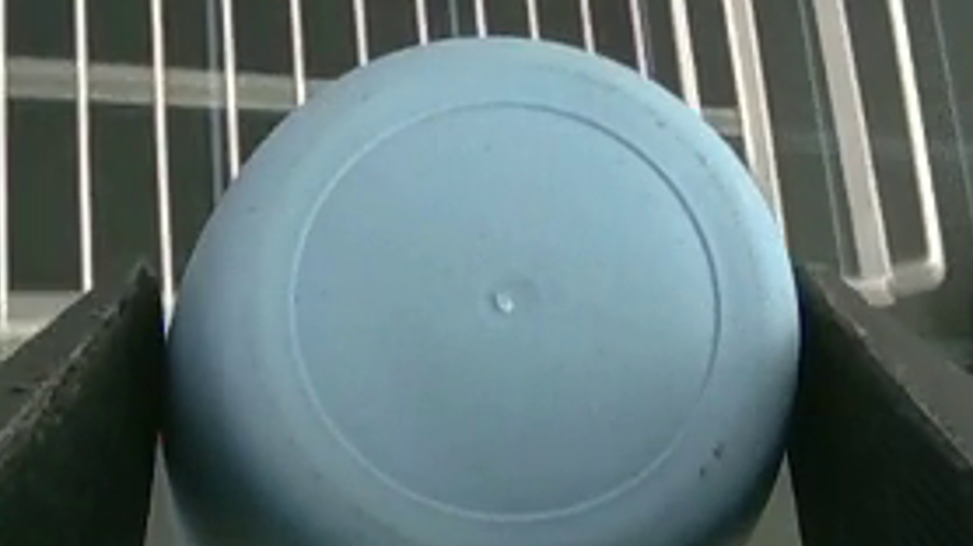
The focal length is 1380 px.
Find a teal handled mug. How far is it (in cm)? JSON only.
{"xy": [484, 330], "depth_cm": 11.8}
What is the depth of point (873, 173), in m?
0.70
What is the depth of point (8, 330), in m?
0.46
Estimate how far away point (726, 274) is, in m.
0.12
